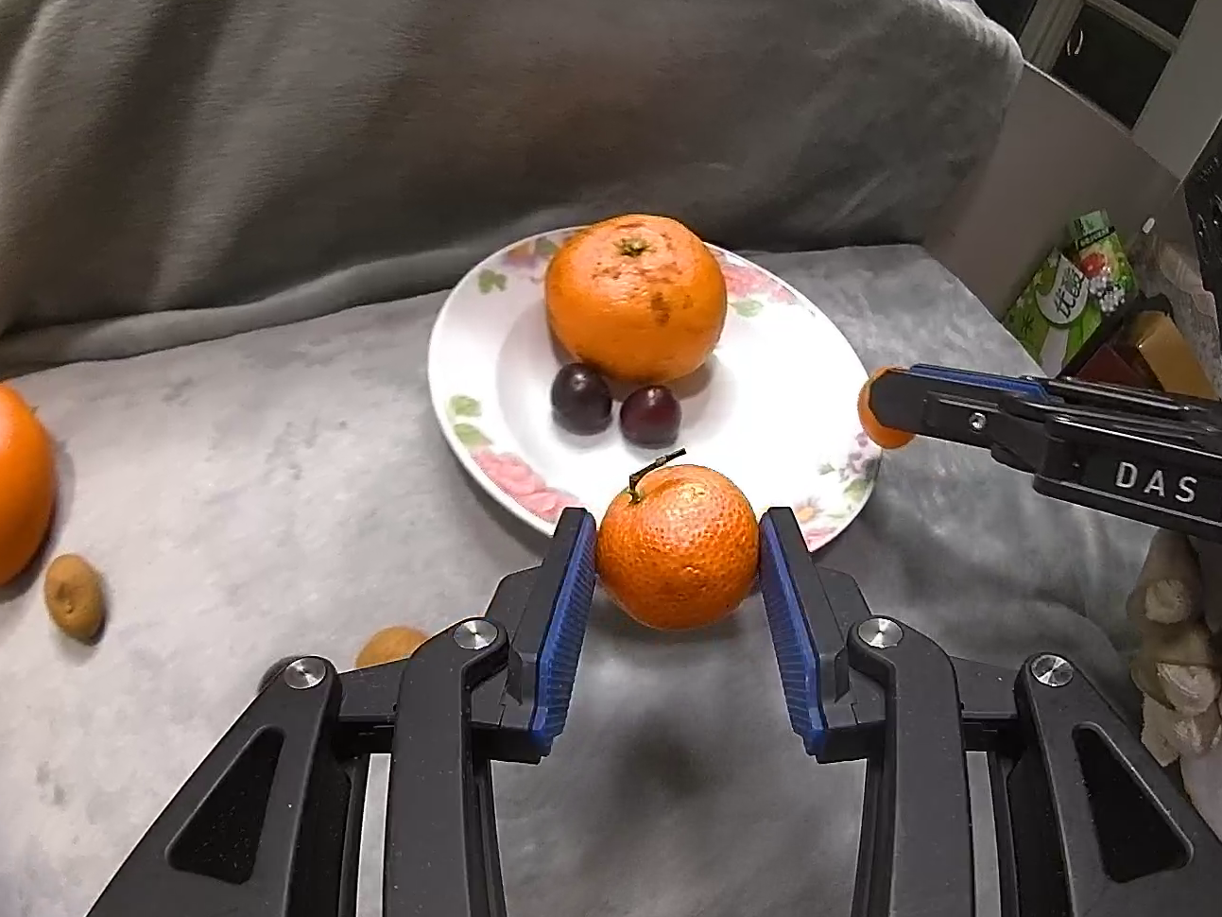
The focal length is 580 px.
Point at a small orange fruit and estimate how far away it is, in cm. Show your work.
Position in the image: (633, 285)
Opposite edges: (545, 300), (726, 300)
Size in the image = 726 - 545 = 181 px
Real size ≈ 6.9 cm
Distance = focal length × real size / size in the image = 580 × 6.9 / 181 = 22.1 cm
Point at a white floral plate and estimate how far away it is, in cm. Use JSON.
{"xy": [770, 408], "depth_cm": 25.2}
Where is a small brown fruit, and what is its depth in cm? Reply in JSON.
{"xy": [392, 644], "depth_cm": 12.9}
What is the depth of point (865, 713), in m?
0.066
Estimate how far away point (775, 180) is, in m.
0.324
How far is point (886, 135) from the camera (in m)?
0.337
